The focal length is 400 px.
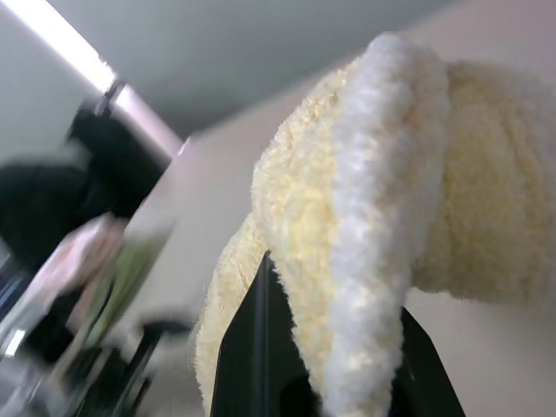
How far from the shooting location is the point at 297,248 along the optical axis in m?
0.061

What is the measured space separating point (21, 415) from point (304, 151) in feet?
1.170

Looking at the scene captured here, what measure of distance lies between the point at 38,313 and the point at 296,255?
0.292 m

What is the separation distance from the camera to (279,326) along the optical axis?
0.199 feet

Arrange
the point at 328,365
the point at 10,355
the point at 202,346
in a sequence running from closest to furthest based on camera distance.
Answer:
the point at 328,365
the point at 202,346
the point at 10,355

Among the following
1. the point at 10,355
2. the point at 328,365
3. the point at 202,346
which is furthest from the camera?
the point at 10,355

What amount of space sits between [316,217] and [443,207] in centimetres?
2.0

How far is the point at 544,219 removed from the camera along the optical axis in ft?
0.205

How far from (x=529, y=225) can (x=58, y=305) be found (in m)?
0.318

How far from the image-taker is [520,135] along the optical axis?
0.064 metres

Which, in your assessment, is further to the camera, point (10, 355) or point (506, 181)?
point (10, 355)

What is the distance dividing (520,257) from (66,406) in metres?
0.341

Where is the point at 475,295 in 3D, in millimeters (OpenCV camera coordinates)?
(33, 15, 68)

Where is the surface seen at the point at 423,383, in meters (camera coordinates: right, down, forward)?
(0.022, 0.027, 0.061)

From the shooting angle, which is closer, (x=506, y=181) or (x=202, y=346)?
(x=506, y=181)

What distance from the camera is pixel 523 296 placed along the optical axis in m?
0.066

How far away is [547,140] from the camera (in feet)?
0.212

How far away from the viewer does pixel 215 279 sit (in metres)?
0.137

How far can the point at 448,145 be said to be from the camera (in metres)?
0.062

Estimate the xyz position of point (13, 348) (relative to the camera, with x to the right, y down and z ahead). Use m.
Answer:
(-0.188, 0.100, 0.274)

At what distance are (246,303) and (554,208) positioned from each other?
51 mm

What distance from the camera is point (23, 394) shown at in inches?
11.82
